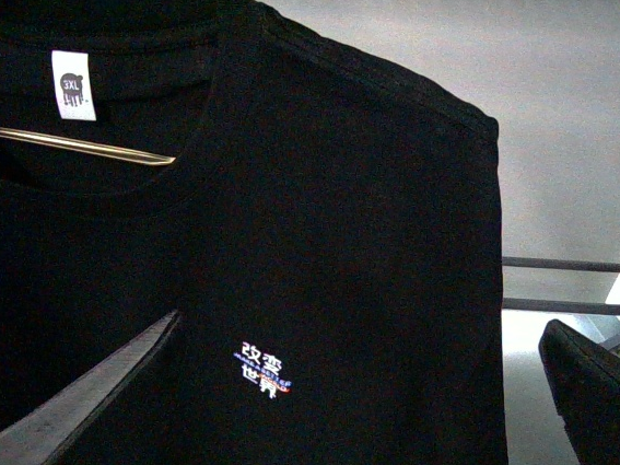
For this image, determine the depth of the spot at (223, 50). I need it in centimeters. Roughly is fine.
21 cm
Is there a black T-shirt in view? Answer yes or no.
yes
